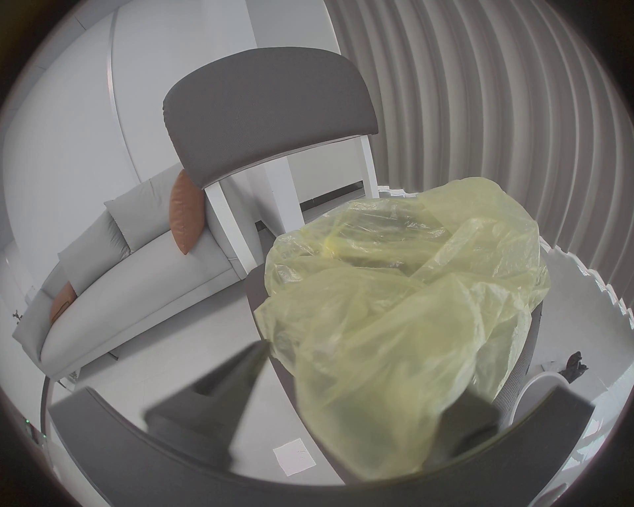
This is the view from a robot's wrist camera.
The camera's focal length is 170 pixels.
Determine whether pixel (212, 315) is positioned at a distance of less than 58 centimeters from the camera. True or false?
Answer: False
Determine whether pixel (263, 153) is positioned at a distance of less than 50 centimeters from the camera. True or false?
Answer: True
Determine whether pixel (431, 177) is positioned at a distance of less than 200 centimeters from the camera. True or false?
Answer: True
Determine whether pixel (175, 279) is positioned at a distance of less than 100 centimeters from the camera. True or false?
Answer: True
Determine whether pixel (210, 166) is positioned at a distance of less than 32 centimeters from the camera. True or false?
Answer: True
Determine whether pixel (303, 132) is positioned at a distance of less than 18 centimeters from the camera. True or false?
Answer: False
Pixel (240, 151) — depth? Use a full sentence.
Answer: The distance from the camera to pixel (240, 151) comes out to 21.9 centimeters.
